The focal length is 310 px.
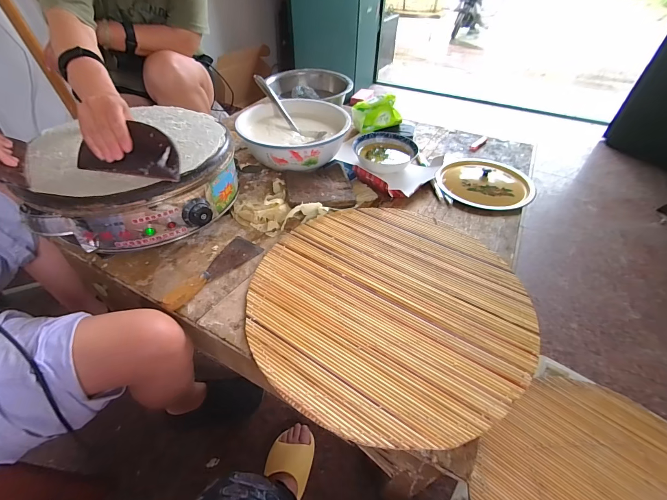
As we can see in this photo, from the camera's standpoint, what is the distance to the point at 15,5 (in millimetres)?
1045

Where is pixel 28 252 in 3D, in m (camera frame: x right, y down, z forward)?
(-0.739, 0.006, 0.751)

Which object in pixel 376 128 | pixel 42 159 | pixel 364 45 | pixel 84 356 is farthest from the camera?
pixel 364 45

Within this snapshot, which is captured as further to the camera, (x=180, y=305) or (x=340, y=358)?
(x=180, y=305)

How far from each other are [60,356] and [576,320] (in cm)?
126.9

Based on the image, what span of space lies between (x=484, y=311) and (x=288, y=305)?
1.036 feet

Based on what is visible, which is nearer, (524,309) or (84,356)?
(84,356)

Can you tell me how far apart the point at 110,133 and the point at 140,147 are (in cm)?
4.5

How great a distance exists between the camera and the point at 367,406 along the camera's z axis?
39.4 centimetres

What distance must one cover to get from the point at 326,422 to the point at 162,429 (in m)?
0.664

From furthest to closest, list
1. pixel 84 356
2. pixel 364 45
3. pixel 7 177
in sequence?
pixel 364 45
pixel 7 177
pixel 84 356

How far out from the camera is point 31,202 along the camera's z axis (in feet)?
1.665

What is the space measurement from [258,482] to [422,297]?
1.122ft

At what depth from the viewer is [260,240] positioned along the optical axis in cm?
63.9

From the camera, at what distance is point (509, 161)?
2.781 ft

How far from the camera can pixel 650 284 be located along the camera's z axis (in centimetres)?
103.7

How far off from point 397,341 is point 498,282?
8.64 inches

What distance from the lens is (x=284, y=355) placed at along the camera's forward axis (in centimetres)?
44.6

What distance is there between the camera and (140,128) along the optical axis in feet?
1.674

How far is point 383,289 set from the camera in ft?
1.731

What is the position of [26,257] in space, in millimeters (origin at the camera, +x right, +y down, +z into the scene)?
(-744, 17, 752)

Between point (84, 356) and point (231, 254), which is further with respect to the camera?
point (231, 254)

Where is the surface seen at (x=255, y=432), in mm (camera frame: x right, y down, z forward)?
(-204, 475, 807)
